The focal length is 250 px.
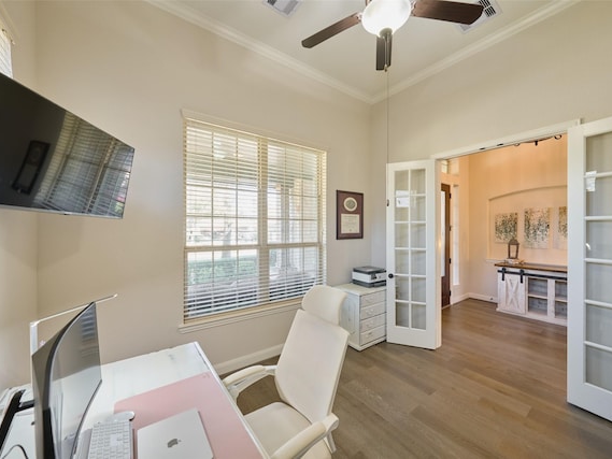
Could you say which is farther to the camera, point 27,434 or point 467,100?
point 467,100

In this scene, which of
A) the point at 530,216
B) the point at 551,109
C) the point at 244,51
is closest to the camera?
the point at 551,109

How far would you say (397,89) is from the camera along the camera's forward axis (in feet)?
11.2

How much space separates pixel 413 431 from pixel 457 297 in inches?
149

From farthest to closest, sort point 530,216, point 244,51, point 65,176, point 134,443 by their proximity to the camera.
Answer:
point 530,216
point 244,51
point 65,176
point 134,443

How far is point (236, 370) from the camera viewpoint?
2567mm

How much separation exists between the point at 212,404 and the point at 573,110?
338cm

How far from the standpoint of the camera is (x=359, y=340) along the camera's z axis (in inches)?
117

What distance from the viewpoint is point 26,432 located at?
1.00 m

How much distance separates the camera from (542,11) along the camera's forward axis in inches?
85.5

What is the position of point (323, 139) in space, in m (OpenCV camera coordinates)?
(0.24, -1.18, 3.27)

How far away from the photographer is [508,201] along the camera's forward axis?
182 inches

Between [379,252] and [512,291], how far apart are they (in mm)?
2530

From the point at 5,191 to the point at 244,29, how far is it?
99.1 inches

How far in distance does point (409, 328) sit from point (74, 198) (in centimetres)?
332

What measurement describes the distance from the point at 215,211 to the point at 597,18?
3630 mm

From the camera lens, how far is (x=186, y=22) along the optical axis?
2341 millimetres

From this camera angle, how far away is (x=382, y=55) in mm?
1728

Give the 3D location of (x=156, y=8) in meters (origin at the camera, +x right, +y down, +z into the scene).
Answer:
(-1.27, -1.90, 2.20)

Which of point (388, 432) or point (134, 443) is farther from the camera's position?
point (388, 432)

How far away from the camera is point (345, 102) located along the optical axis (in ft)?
11.5

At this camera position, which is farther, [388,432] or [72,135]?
[388,432]

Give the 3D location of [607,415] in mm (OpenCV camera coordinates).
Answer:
(2252, 1389, 1789)
